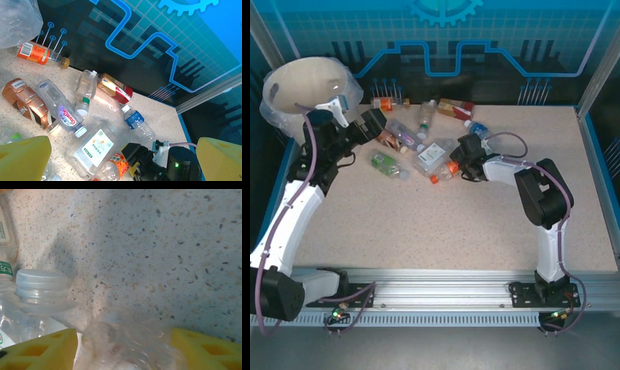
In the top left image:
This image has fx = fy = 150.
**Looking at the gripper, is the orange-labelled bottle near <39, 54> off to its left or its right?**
I'm going with left.

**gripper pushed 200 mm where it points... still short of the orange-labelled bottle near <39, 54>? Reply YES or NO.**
YES.

